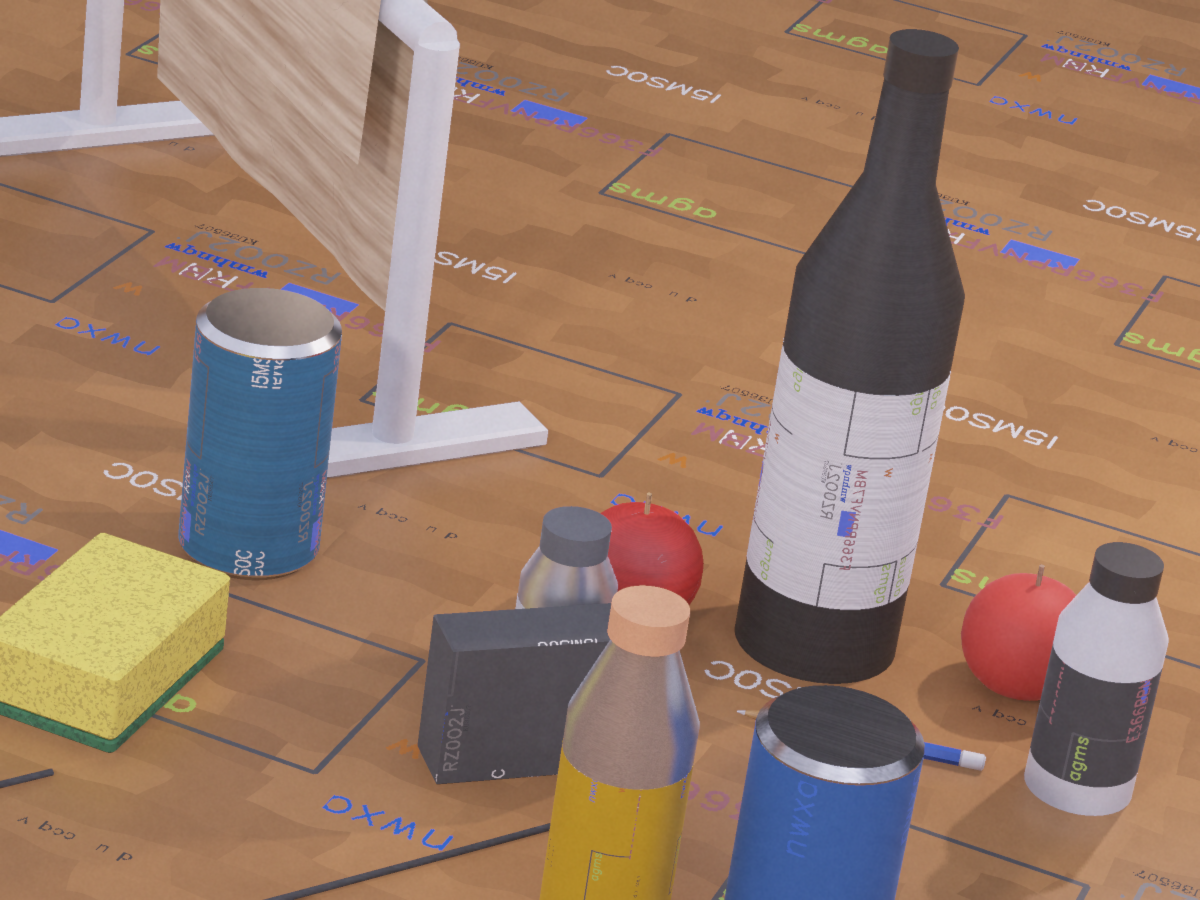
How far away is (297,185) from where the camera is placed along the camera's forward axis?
1.882 m

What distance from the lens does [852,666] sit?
5.398ft

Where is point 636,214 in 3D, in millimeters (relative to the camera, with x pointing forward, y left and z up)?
(2073, -21, 136)

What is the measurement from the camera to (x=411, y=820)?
1508 mm

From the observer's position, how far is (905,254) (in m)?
1.557

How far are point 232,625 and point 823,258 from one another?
1.032 feet

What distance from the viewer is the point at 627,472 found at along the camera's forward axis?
5.903 feet

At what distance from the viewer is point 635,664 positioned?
1.361 m

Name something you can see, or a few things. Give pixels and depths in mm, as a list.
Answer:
- bottle [859, 398]: 1577 mm

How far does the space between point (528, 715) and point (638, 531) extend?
0.142m

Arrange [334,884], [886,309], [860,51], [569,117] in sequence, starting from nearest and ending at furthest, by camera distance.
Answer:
1. [334,884]
2. [886,309]
3. [569,117]
4. [860,51]

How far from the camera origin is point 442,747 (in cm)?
152.4

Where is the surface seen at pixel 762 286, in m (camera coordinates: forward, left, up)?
(2.009, -0.091, 0.091)

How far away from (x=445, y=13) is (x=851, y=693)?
99.3 centimetres

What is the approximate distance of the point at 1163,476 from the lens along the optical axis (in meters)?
1.870

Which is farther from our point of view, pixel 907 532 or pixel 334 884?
pixel 907 532

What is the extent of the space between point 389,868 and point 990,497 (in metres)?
0.477

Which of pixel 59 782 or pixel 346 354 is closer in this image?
pixel 59 782
